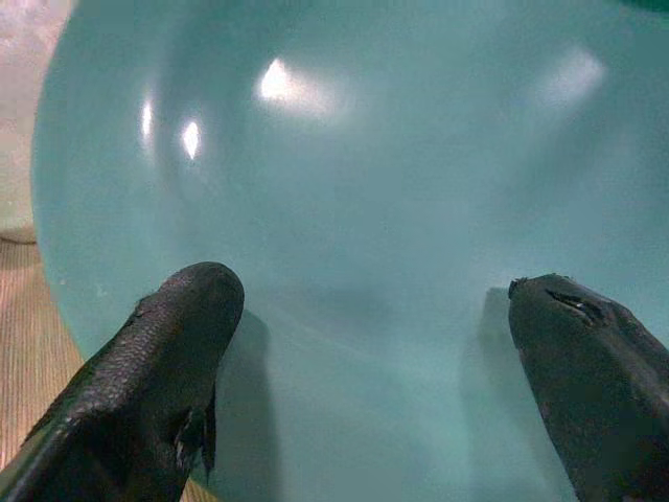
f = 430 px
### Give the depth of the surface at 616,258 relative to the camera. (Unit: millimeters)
105 mm.

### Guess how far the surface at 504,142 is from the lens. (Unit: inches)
4.5 in.

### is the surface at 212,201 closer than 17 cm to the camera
Yes.

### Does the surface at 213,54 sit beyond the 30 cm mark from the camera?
No.

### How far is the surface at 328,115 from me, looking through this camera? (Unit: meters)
0.126 m.

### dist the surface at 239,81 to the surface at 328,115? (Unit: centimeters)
2.8 cm.

